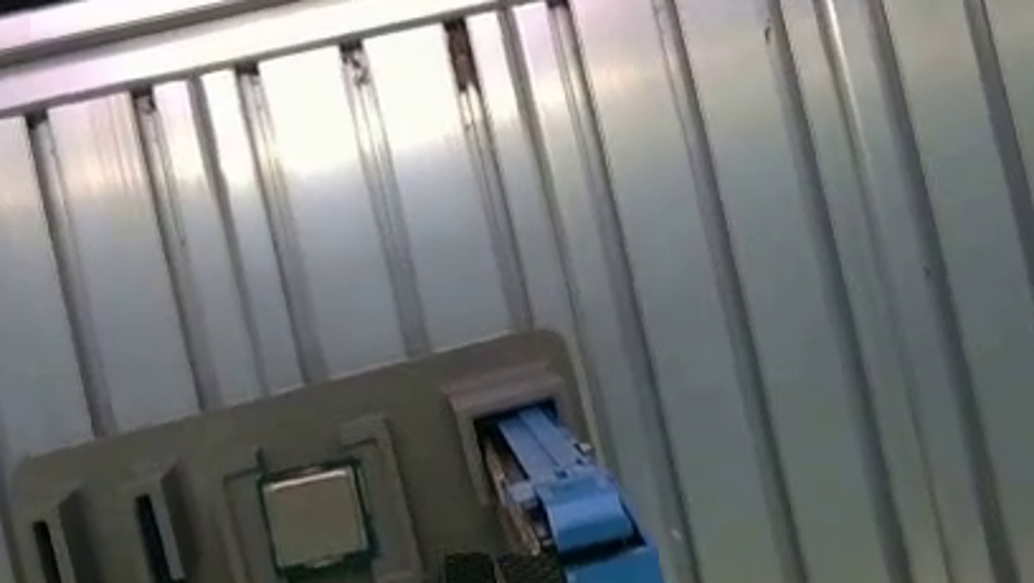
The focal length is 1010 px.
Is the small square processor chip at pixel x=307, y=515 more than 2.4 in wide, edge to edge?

nope

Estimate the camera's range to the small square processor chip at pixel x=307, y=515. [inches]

13.8 in

